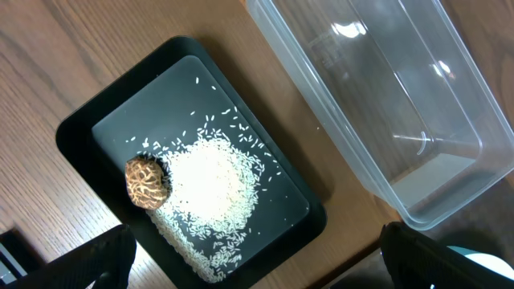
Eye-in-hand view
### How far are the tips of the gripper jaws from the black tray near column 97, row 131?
That's about 0.295 m.

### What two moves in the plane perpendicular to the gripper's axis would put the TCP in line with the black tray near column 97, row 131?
Move 0.194 m to the left and 0.050 m down.

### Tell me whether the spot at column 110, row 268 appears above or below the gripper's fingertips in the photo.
In the photo, the spot at column 110, row 268 is below the gripper's fingertips.

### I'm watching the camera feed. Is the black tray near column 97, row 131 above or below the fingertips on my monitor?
The black tray near column 97, row 131 appears above the fingertips in the camera image.

